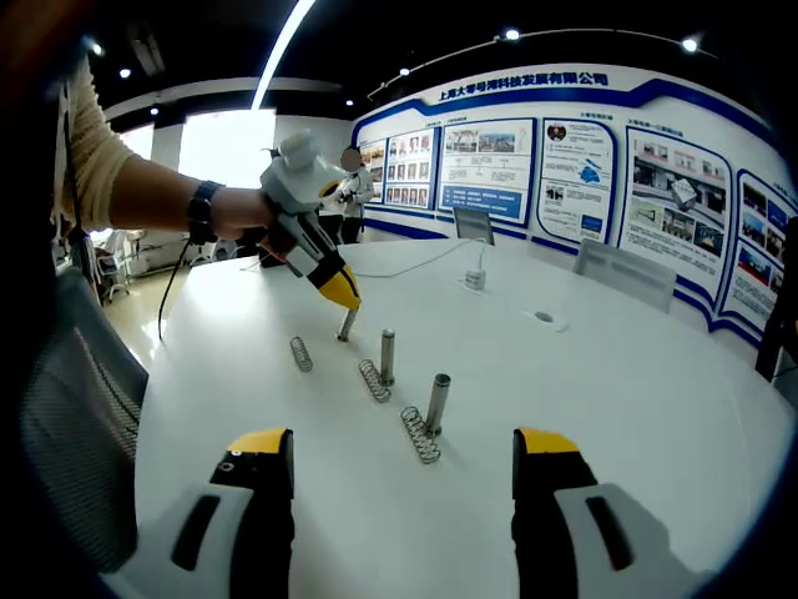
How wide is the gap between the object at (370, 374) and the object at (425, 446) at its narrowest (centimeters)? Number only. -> 2.2
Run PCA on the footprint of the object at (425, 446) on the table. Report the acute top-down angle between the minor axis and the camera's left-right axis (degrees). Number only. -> 22
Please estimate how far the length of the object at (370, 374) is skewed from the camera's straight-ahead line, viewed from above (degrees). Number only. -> 28
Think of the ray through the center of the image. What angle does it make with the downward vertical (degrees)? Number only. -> 68
